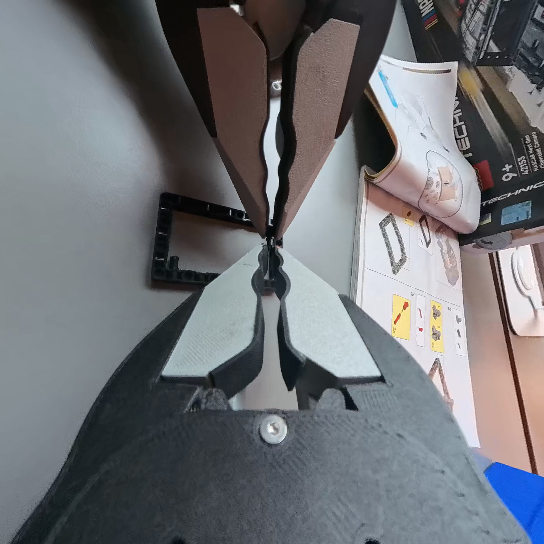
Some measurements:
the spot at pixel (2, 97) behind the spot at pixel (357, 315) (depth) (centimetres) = 3
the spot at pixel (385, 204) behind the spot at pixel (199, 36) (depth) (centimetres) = 17
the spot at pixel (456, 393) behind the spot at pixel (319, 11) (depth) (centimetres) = 16
